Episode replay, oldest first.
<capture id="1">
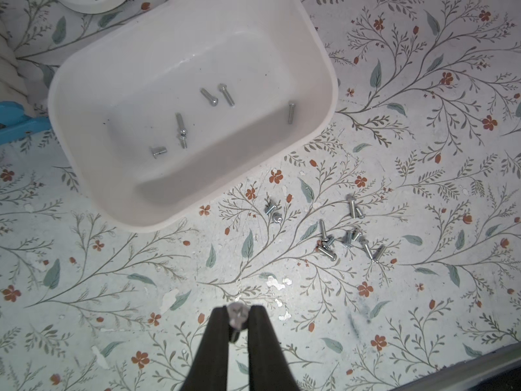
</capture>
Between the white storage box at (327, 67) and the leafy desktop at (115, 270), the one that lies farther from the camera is the leafy desktop.
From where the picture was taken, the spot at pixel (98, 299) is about 0.239 m away.
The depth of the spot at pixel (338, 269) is 0.273 m.
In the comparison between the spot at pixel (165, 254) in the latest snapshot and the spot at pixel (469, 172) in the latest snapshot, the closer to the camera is the spot at pixel (165, 254) in the latest snapshot.
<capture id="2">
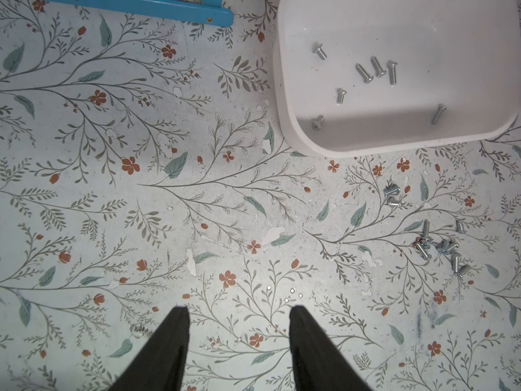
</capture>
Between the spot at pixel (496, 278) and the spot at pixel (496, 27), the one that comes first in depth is the spot at pixel (496, 27).
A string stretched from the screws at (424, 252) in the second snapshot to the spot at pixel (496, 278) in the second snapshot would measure 0.117 m.
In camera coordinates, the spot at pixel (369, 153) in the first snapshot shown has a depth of 0.276 m.
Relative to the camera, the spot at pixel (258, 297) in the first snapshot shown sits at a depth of 0.261 m.
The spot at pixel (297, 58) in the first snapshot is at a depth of 0.247 m.
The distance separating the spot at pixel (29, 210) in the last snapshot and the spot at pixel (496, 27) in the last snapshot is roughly 0.531 m.
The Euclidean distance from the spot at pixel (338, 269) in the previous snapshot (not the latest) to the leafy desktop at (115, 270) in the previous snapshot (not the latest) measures 0.263 m.
